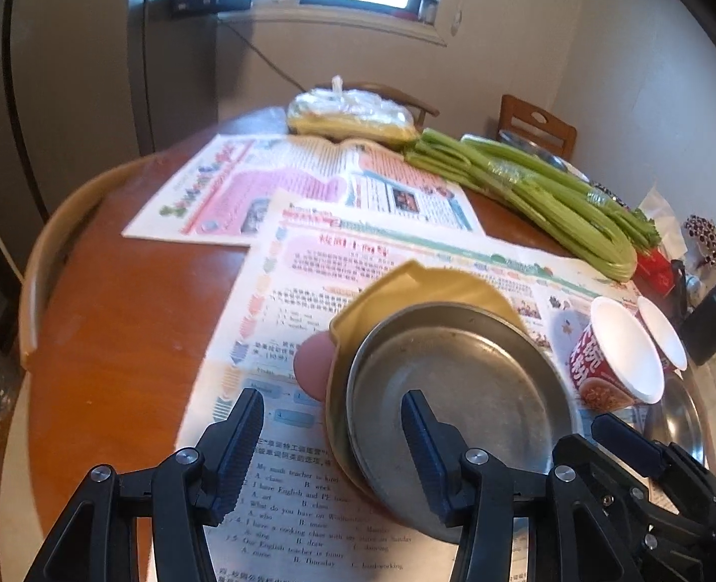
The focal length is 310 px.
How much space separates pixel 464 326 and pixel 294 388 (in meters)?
0.109

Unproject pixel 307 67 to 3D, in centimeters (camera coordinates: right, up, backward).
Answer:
(-18.5, 91.8, -101.4)

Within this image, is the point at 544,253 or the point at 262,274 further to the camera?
the point at 544,253

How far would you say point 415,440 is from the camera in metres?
0.094

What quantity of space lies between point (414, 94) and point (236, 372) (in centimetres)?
135.6

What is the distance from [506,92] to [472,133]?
28.9cm

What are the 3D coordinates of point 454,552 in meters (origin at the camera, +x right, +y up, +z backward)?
(0.057, -0.141, -0.120)

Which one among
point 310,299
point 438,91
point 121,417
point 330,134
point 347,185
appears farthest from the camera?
point 438,91

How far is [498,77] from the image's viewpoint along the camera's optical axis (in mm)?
1057

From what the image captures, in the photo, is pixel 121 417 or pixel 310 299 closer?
pixel 121 417

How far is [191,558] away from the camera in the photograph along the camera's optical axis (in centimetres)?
3.6

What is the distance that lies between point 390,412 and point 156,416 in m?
0.132

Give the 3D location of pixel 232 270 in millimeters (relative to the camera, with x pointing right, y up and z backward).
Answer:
(-96, 17, -226)

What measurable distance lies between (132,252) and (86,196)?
265mm

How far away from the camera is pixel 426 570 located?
11.1 centimetres

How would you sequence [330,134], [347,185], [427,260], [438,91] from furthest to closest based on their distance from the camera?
1. [438,91]
2. [330,134]
3. [347,185]
4. [427,260]

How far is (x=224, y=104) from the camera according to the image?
1.066 metres

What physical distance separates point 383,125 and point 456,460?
46.5 centimetres

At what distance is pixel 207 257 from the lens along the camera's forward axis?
0.759 ft

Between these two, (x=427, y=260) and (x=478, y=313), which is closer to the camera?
(x=478, y=313)

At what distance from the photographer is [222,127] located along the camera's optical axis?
447 mm

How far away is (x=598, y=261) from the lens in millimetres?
352

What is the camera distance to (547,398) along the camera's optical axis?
157 millimetres
